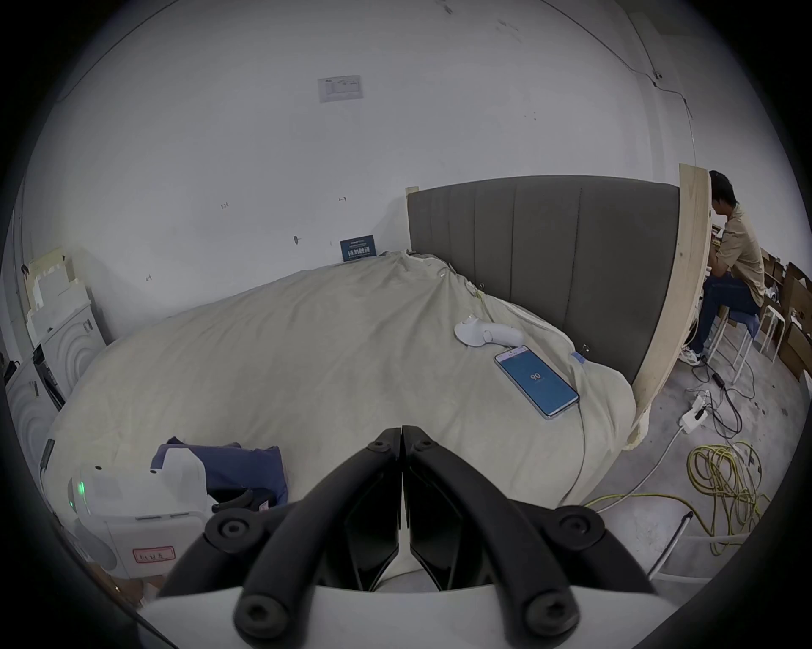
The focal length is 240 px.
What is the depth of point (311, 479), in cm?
24.6
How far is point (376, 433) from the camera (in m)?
0.302
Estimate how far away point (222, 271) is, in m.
1.010
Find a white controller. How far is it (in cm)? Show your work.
Position in the image: (472, 332)
Edge pixels: (455, 325), (521, 345)
Size in pixels = sqrt((521 - 455)^2 + (345 - 325)^2) = 69 px
Actual size: about 12.9 cm
Distance from the camera = focal length * actual size / size in pixels = 240 * 12.9 / 69 = 44.9 cm
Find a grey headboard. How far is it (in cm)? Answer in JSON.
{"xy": [579, 251], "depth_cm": 30.8}
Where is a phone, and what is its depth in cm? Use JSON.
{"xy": [534, 377], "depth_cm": 34.2}
